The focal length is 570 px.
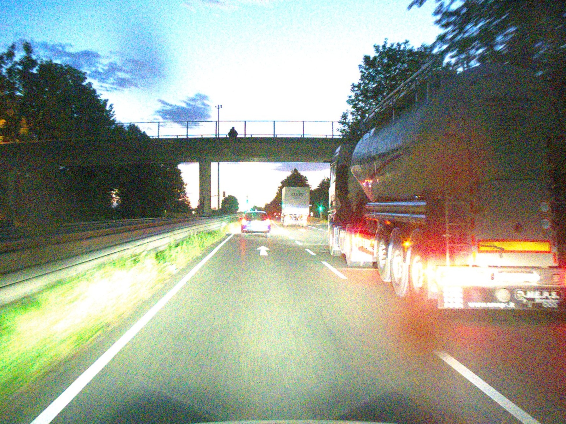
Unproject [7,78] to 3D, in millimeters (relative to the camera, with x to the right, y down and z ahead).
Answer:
(-22545, -10440, 46171)

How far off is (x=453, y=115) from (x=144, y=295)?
5.62 meters

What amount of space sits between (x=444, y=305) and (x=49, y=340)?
528 centimetres

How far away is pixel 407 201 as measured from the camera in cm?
996

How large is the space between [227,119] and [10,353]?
105 feet

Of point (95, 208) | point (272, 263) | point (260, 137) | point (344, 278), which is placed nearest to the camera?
point (344, 278)

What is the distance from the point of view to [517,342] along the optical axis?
678cm

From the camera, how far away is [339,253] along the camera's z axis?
61.2 feet

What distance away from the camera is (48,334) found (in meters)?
5.66

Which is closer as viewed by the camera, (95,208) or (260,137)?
(260,137)

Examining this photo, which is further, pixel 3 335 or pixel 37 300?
pixel 37 300

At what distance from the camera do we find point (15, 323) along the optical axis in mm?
5226

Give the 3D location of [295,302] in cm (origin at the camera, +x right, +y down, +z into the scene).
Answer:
(20, 140, 934)

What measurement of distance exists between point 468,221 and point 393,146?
10.5ft

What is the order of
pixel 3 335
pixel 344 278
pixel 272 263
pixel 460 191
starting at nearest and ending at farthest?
pixel 3 335
pixel 460 191
pixel 344 278
pixel 272 263

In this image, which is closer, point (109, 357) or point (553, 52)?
point (109, 357)

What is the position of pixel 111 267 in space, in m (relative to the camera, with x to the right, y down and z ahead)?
(-2.49, 0.77, 8.26)

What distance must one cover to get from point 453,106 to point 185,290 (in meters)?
5.56

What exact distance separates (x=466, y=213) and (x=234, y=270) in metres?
6.70

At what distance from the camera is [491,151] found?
8033 mm

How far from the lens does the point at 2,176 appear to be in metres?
43.8

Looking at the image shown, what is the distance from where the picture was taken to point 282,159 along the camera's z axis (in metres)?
39.5

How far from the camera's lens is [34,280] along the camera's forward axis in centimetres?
635
